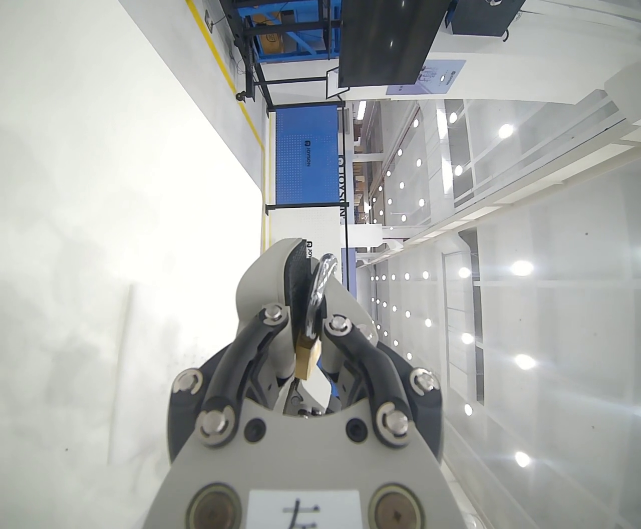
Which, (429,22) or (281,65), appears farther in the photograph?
(281,65)

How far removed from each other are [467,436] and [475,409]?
2.258 feet

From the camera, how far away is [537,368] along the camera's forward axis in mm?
3360

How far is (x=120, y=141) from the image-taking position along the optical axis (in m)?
0.242

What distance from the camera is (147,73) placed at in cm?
27.0

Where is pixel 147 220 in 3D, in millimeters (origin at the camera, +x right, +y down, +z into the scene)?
(-202, -55, 290)

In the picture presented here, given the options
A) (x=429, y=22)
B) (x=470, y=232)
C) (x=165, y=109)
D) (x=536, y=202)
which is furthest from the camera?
(x=470, y=232)

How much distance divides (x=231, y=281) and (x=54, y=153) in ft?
1.317

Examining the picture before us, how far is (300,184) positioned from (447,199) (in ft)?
10.178

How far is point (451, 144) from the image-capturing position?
4.711 m

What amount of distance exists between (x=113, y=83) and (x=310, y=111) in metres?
3.757

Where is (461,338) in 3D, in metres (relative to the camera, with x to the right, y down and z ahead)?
(3.098, 1.518, 4.795)

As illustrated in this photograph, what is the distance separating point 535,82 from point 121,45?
4.460m

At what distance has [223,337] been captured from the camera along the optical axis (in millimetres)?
518

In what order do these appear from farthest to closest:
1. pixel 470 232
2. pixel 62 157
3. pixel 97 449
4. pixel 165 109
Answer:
pixel 470 232, pixel 165 109, pixel 97 449, pixel 62 157

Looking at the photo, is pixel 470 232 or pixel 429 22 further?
pixel 470 232

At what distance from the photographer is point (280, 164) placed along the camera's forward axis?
341.3cm

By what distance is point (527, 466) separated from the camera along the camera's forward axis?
3.426m

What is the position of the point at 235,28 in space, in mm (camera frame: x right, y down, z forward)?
(-624, -1943, 1844)

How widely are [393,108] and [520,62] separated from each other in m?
3.662

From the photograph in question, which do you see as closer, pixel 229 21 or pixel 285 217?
pixel 229 21

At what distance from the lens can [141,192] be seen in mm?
278

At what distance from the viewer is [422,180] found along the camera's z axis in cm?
539.5
